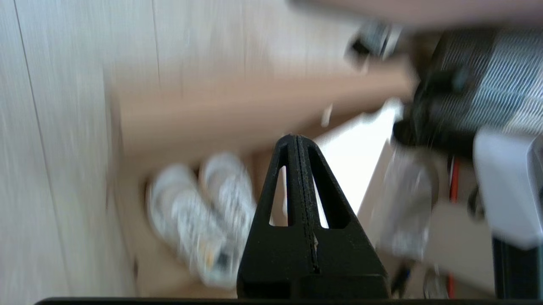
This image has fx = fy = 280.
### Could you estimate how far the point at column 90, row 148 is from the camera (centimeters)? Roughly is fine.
It's roughly 42 cm from the lens.

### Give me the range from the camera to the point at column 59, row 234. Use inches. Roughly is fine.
16 in or so.

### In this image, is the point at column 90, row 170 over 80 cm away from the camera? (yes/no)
no

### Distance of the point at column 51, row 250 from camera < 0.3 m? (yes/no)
no

